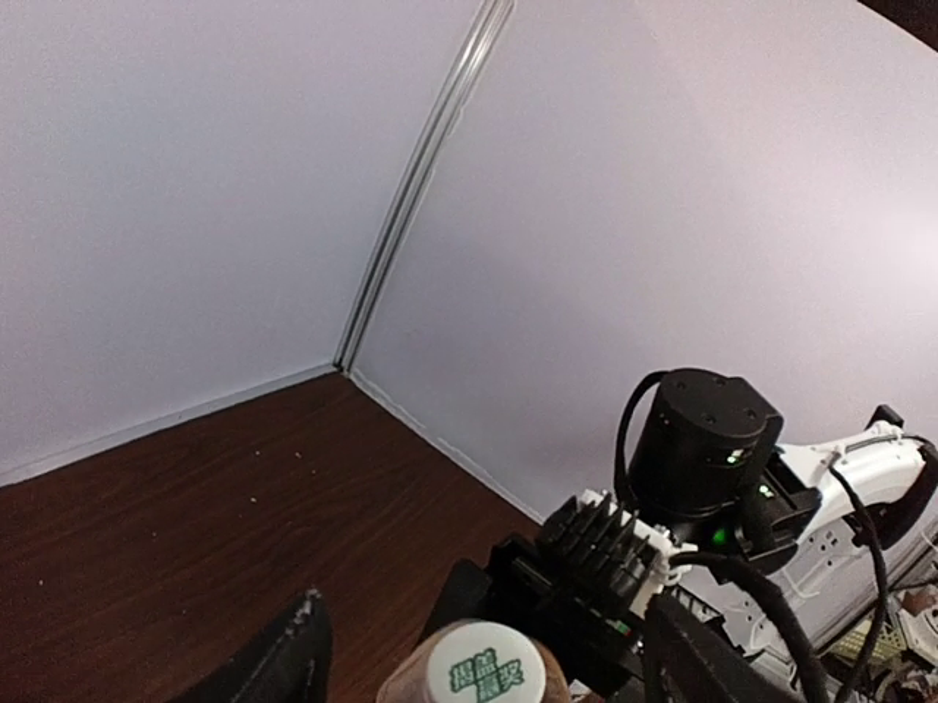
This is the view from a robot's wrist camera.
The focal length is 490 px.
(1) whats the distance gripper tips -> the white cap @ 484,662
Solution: 17 mm
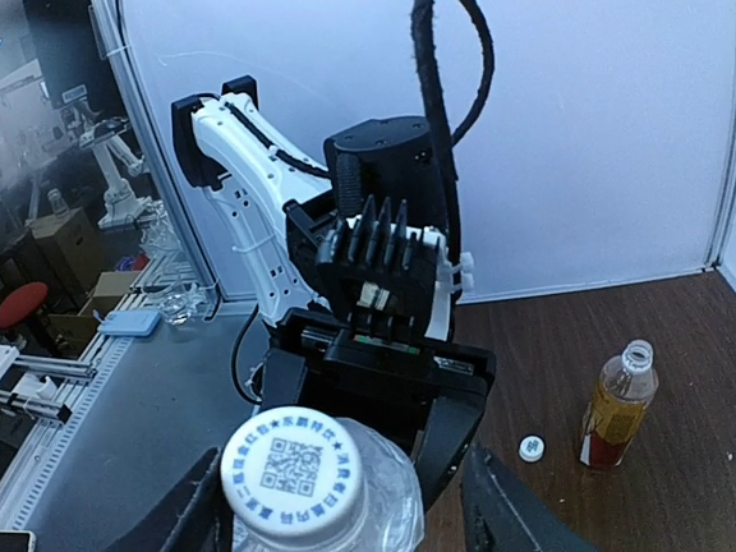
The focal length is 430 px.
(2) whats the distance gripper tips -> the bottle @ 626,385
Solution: 377 mm
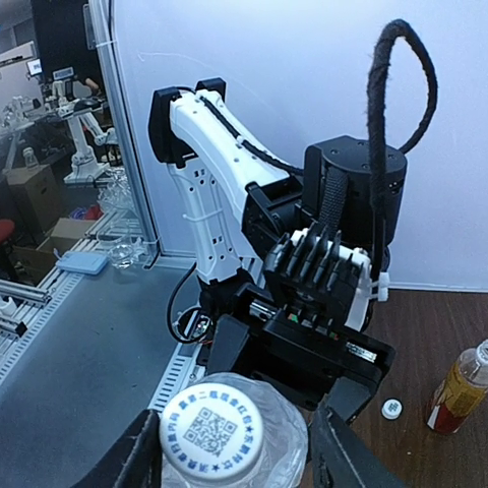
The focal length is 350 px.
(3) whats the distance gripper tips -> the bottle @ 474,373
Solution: 401 mm
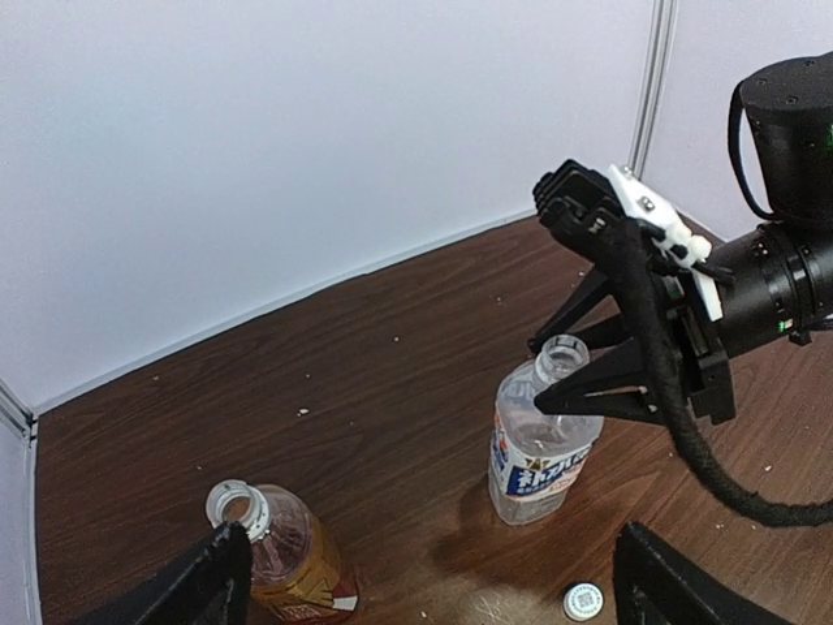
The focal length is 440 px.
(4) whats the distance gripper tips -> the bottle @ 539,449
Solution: 168 mm
